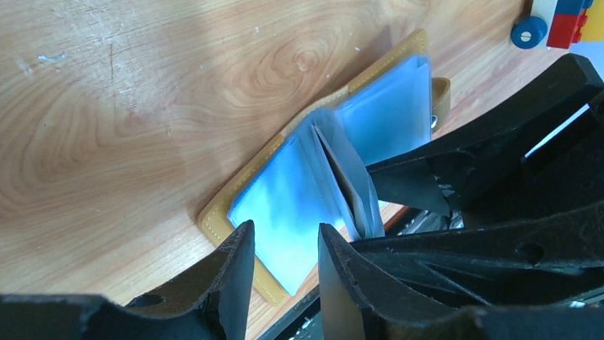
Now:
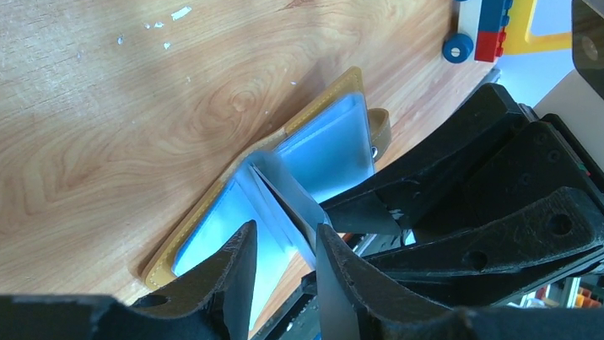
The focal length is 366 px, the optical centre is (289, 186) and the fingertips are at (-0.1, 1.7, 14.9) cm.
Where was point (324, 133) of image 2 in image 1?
[386, 94]
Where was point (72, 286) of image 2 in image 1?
[130, 225]
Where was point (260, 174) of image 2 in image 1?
[318, 133]
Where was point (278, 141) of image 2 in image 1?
[341, 99]
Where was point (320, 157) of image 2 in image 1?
[379, 119]
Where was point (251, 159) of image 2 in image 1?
[313, 116]
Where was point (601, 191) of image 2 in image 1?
out of view
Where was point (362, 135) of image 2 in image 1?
[423, 100]
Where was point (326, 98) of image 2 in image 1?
[390, 58]
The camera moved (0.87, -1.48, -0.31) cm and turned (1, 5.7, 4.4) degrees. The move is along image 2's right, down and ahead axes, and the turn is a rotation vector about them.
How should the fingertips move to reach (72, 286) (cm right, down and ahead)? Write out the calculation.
Match in image 1: (130, 225)
Lens distortion: small
With the camera's turn undone = (130, 225) rotated by (-1, -5.7, -4.4) degrees = (88, 248)
Parallax in y = 248 − 286 = -38 px
Pixels from centre = 248 − 186 = 62 px
Depth = (focal length × move down − pixels from centre × move ahead) / parallax = (366 × (-1.48) − 62 × (-0.31)) / (-38) = (-541.68 − (-19.22)) / (-38) = -522.46 / (-38) = 13.7 cm
Right of the camera = (x − centre x) × depth / focal length = (72 − 289) × 13.7 / 366 = -8.1 cm
Down from the camera = (y − centre y) × depth / focal length = (286 − 186) × 13.7 / 366 = 3.7 cm
Offset = (right, down, depth) − fingertips = (-8.1, 3.7, 13.7) − (-0.1, 1.7, 14.9) = (-8.0, 2.0, -1.2) cm
Between the fingers? no
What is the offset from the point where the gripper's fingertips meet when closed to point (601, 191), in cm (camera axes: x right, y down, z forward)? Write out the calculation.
Match in image 1: out of view, so can't triangulate
Estimated depth ≈ 14.2 cm
Right of the camera ≈ 12.3 cm
Down from the camera ≈ 0.2 cm
Offset = (right, down, depth) − fingertips = (12.3, 0.2, 14.2) − (-0.1, 1.7, 14.9) = (12.4, -1.5, -0.7) cm
Between the fingers? no
